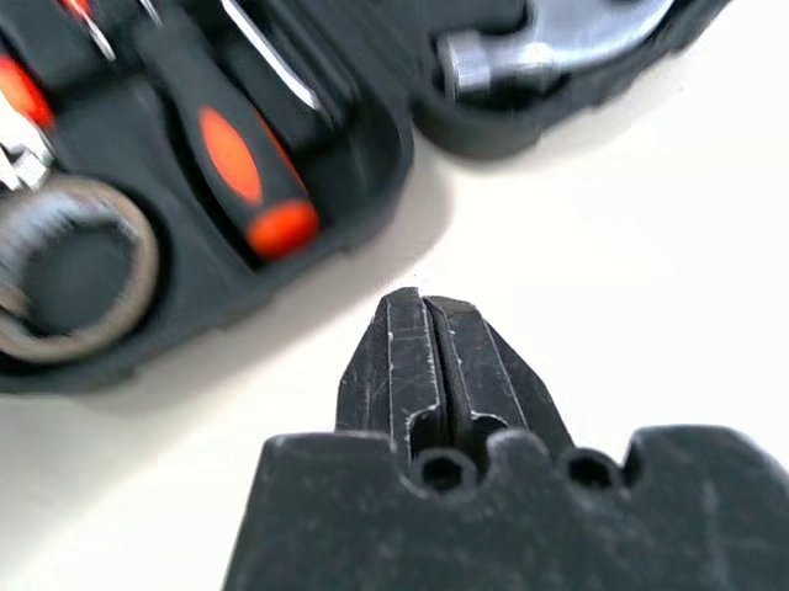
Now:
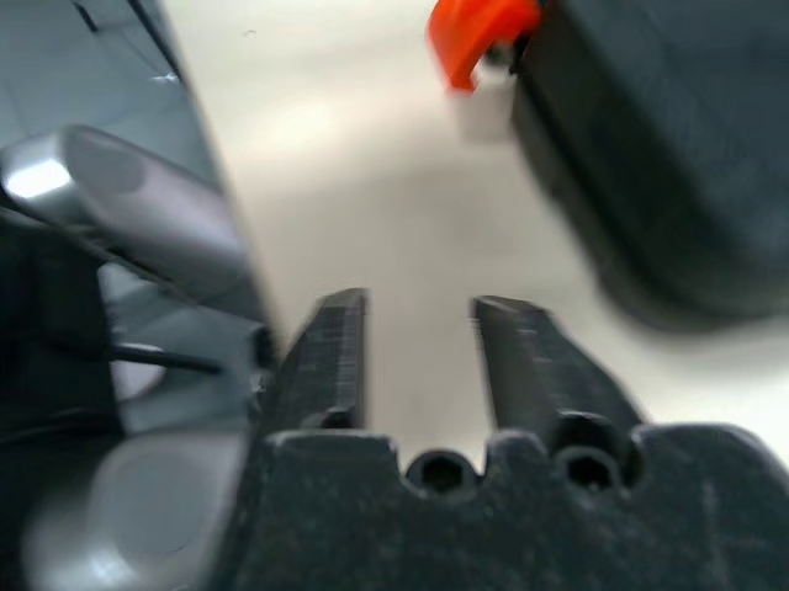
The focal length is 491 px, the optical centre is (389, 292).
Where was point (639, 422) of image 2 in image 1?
on the gripper
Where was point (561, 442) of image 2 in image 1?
on the gripper
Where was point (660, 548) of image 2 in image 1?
on the gripper
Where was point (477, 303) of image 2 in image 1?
on the gripper
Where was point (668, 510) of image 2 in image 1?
on the gripper
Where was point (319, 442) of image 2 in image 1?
on the gripper
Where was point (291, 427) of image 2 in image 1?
on the gripper
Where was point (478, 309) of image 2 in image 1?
on the gripper
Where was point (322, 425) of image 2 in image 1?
on the gripper
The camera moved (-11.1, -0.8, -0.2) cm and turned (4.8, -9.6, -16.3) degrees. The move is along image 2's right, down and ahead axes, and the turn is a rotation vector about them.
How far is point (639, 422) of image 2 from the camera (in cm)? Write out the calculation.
Match in image 1: it moves with the camera, so can't triangulate
Depth by eye ≈ 6.8 cm
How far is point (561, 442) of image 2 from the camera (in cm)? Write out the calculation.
Match in image 1: it moves with the camera, so can't triangulate
Depth by eye ≈ 6.8 cm
